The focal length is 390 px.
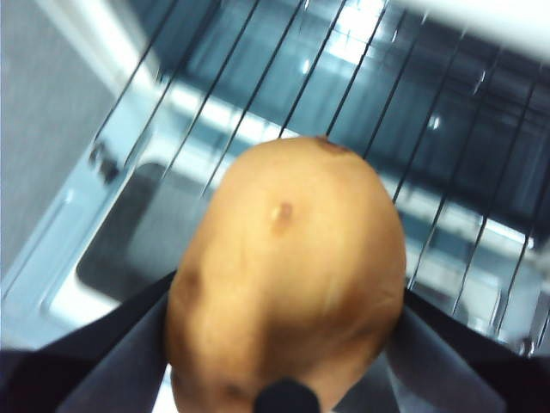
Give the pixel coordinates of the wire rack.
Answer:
(419, 141)

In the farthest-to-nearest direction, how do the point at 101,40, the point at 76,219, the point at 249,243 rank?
the point at 76,219, the point at 101,40, the point at 249,243

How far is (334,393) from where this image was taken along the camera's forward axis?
91 millimetres

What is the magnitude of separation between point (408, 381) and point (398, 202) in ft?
0.55

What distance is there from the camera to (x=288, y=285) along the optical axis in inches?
3.10

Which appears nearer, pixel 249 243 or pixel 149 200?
pixel 249 243

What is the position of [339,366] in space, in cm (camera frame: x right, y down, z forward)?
(1.3, 3.6, 8.7)

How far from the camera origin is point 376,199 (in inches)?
3.56

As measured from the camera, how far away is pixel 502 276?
264mm

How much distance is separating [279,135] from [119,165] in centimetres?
12.4

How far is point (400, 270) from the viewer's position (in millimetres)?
94

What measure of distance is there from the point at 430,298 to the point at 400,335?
174 millimetres

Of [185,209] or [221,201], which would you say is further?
[185,209]

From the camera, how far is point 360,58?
10.86 inches

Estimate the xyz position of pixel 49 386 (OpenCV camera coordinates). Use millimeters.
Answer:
(-37, 29, 62)

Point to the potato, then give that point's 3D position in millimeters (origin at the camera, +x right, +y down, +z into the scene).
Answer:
(289, 274), at (1, 14, 79)

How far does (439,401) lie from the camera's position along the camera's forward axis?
87mm

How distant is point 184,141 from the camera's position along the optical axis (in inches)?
11.42

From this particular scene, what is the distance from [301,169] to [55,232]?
0.840ft
